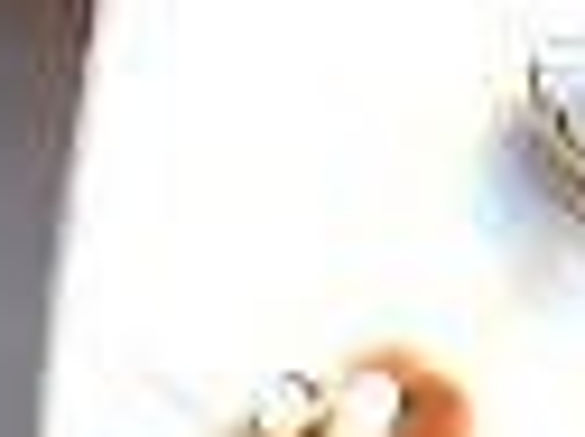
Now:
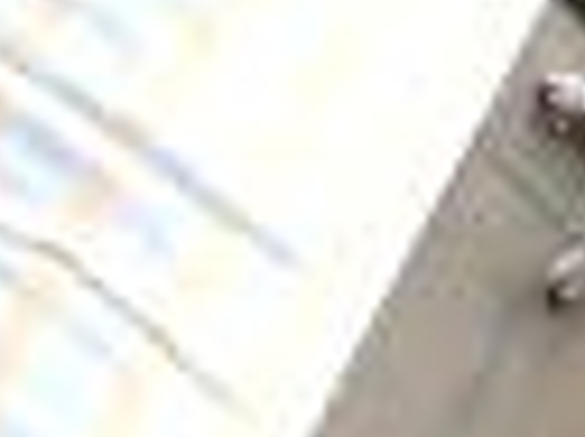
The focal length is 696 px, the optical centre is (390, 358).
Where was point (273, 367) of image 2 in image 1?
out of view
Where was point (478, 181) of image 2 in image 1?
out of view
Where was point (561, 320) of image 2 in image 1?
out of view
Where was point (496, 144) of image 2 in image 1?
out of view
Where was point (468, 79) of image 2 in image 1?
out of view
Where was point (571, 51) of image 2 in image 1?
out of view
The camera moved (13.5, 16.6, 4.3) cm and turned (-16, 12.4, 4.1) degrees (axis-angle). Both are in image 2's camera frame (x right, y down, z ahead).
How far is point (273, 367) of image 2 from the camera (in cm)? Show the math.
In image 1: out of view, so can't triangulate
Estimated depth ~ 37.1 cm
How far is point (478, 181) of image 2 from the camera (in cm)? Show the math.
In image 1: out of view, so can't triangulate
Estimated depth ~ 133.7 cm
